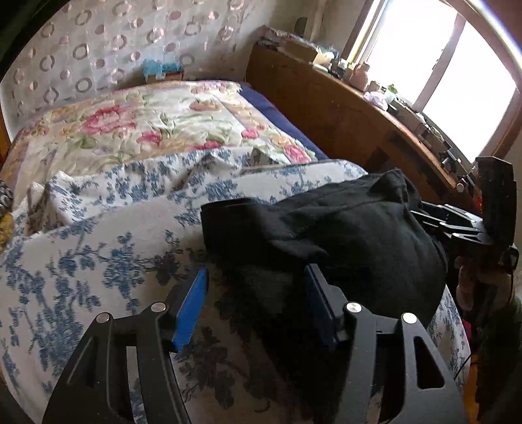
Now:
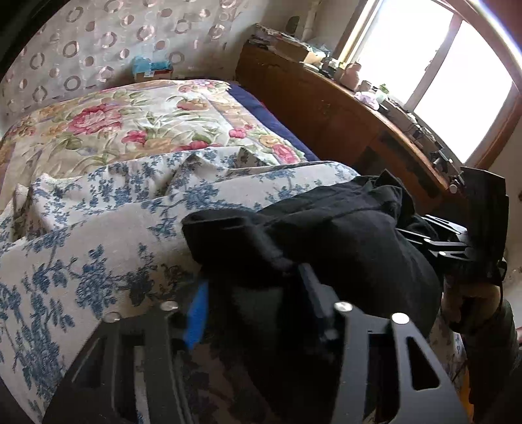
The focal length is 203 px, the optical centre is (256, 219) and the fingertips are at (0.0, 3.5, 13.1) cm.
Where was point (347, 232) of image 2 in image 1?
[355, 223]
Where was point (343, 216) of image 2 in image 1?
[352, 208]
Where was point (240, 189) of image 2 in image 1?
[256, 183]
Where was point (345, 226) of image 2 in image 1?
[353, 218]
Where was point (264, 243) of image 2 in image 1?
[275, 231]
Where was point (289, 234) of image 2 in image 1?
[300, 223]
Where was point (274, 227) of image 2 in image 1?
[286, 217]
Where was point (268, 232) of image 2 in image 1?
[281, 221]
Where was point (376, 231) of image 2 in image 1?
[383, 223]
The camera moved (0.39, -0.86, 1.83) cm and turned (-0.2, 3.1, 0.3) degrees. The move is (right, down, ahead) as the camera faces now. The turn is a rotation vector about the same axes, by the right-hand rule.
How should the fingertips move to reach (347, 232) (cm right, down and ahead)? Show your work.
In image 1: (355, 223)
Lens distortion: too large to triangulate
Estimated depth ≈ 11.6 cm
Right of the camera ≈ 5.6 cm
Down from the camera ≈ 0.8 cm
From the fingertips = (right, down, depth) - fingertips = (5.6, 0.8, 11.6) - (0.0, 3.5, 13.1) = (5.6, -2.7, -1.5) cm
Would the fingertips close on that exact spot? no
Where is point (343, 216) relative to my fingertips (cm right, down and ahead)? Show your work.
In image 1: (352, 208)
Lens distortion: small
With the camera's turn undone = (352, 208) rotated by (0.2, -3.1, -0.3) degrees = (339, 207)
Shift in y = 207 - 216 = -9 px, too small to triangulate
Estimated depth ≈ 12.7 cm
Right of the camera ≈ 5.8 cm
Down from the camera ≈ -0.2 cm
From the fingertips = (right, down, depth) - fingertips = (5.8, -0.2, 12.7) - (0.0, 3.5, 13.1) = (5.8, -3.7, -0.4) cm
Would the fingertips close on that exact spot? no
